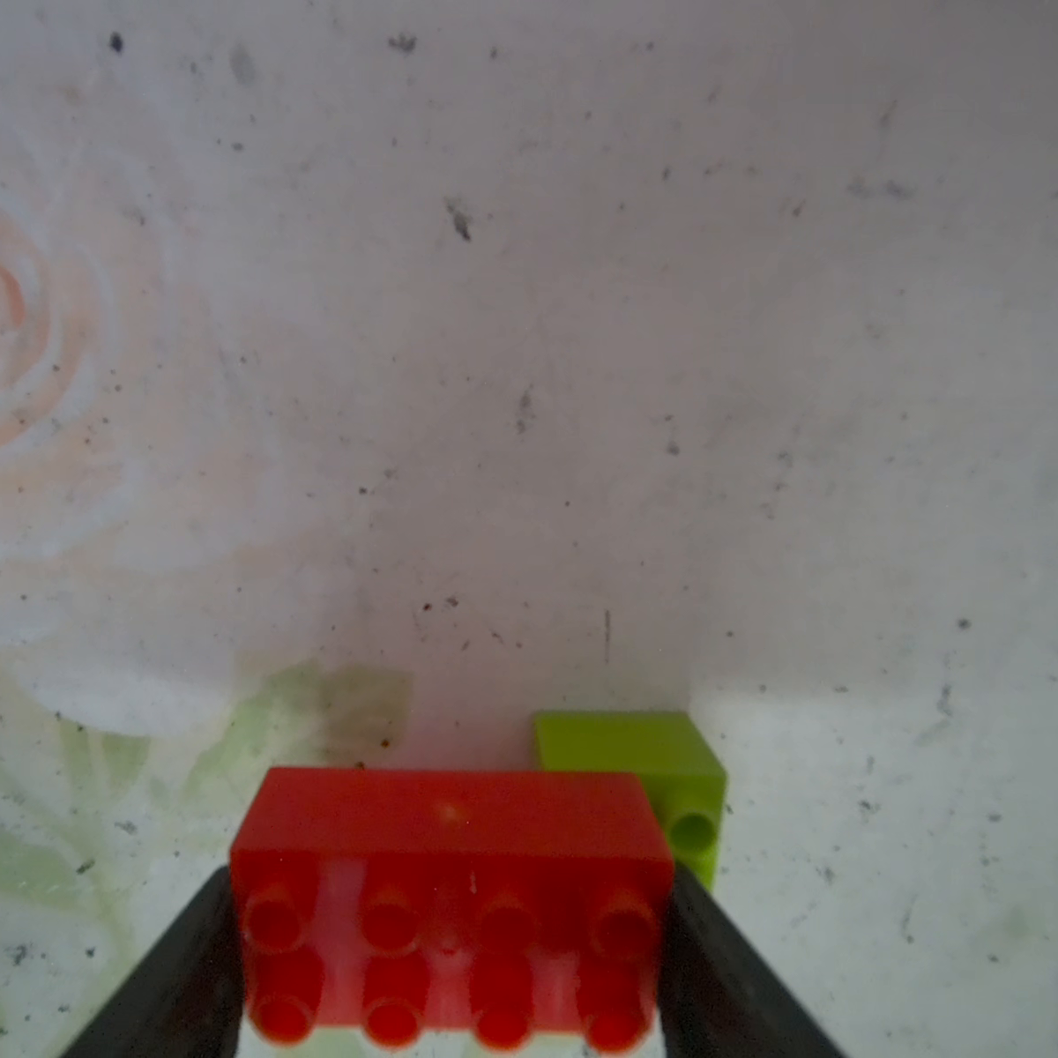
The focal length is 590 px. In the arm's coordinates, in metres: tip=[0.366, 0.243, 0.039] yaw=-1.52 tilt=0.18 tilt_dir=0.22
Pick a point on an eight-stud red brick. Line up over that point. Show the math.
Eight-stud red brick: pixel (449, 826)
Going straight down, the gripper lands at: (455, 890)
Error right in the image ≈ 0.000 m
Error up in the image ≈ 0.016 m
Image right, in the arm's axes = (cos(yaw), sin(yaw)) = (cos(-1.52), sin(-1.52)) = (0.051, -0.999)
Image up, in the arm's axes = (-sin(yaw), cos(yaw)) = (0.999, 0.051)
Move = error right × image right + error up × image up = 0.000 × (0.051, -0.999) + 0.016 × (0.999, 0.051) = (0.016, 0.001) m
New position = tip + move = (0.366, 0.243) + (0.016, 0.001) = (0.382, 0.244) m
Distance to move = √(0.016² + 0.001²) = 0.016 m
Lined up to begin with (within 0.02 m)? 0.016 < 0.02, so yes
